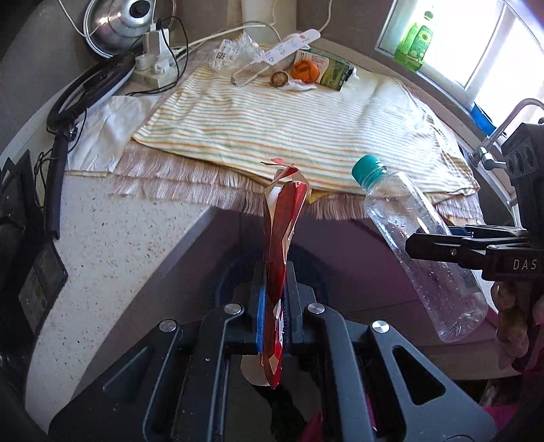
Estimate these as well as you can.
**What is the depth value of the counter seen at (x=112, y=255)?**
roughly 16.4 centimeters

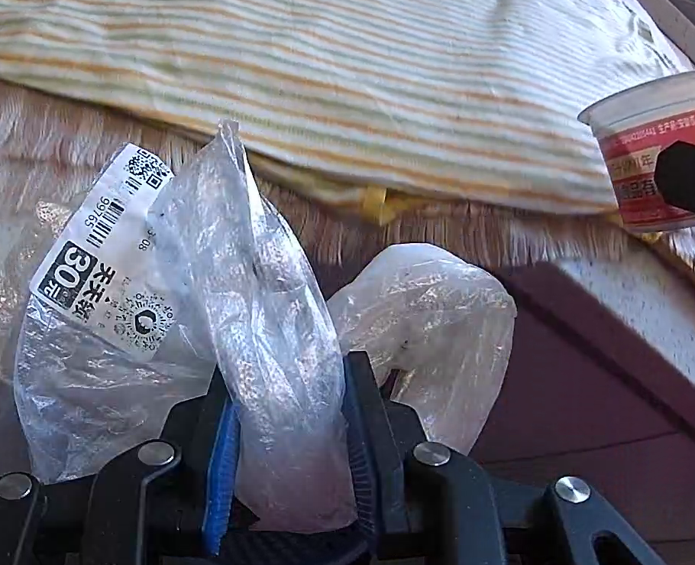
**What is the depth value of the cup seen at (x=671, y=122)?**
roughly 10.9 centimeters

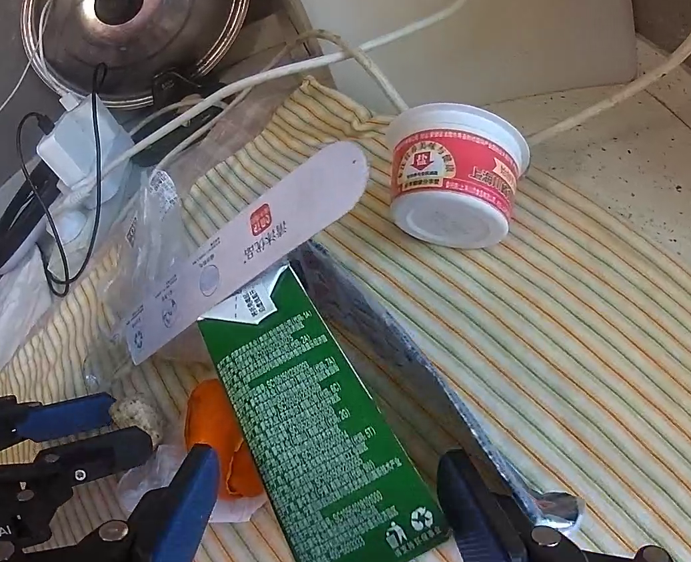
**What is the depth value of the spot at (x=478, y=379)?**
roughly 16.6 centimeters

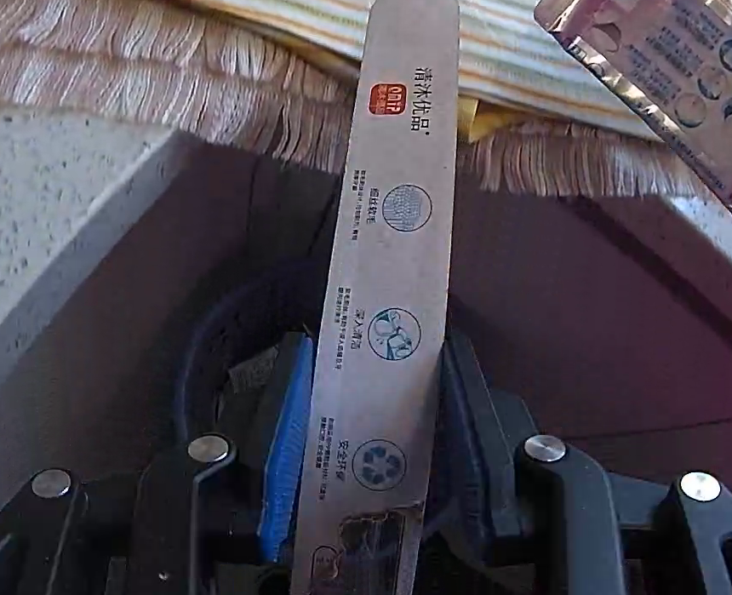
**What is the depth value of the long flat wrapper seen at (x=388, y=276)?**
roughly 12.3 centimeters

